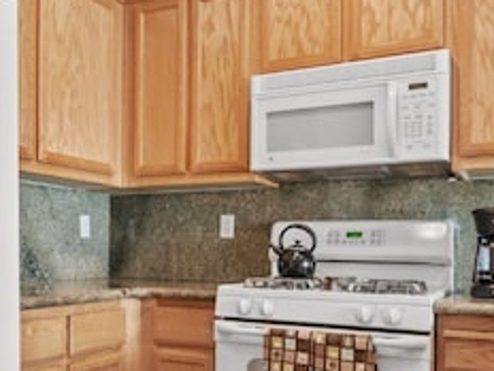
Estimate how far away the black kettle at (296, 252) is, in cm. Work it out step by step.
Edges: (293, 222), (293, 279)
Physical size ≈ 23.6 cm
Size in pixels = 279 − 222 = 57 px
Focal length ≈ 650 px
Distance from the camera = focal length × physical size / size in pixels = 650 × 23.6 / 57 = 269.1 cm
